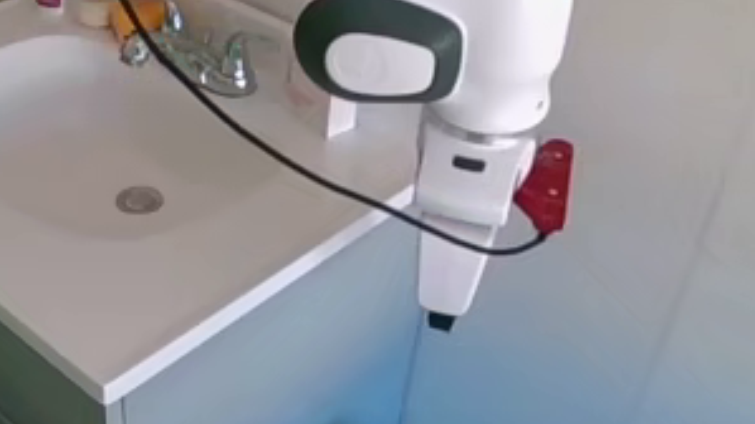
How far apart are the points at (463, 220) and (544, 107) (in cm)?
9.3
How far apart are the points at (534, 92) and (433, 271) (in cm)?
13.6
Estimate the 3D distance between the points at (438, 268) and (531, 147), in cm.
10.3
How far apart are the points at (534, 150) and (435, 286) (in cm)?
11.4
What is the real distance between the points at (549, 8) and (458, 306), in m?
0.210
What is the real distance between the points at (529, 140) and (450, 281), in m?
0.109
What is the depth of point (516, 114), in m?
0.647
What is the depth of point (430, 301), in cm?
68.6
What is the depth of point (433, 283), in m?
0.676
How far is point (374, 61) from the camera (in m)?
0.617
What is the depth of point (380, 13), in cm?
60.1
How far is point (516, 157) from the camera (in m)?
0.656
